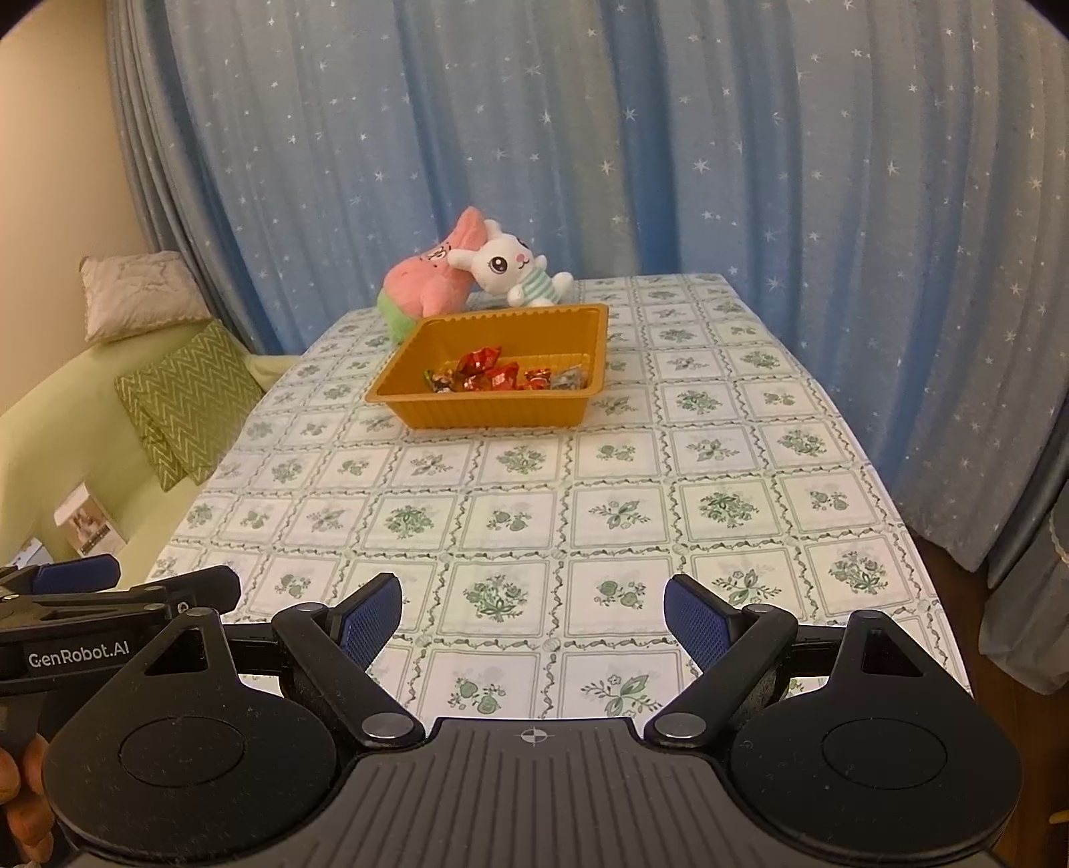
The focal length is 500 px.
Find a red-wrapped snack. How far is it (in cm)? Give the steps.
Location: (476, 362)
Endpoints: (457, 369), (500, 354)
Size in the image = √((500 - 457)² + (369 - 354)²) = 46 px
True size ≈ 6.0 cm
Distance = focal length · true size / size in the image = 500 · 6.0 / 46 = 65.2 cm
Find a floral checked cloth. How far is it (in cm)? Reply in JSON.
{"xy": [532, 549], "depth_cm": 42.5}
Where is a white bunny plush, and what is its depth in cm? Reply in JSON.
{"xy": [502, 266], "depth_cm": 73.0}
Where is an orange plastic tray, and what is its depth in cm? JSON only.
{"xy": [566, 336], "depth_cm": 65.9}
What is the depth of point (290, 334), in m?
1.447
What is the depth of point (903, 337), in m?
0.784
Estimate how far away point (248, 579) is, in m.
0.434
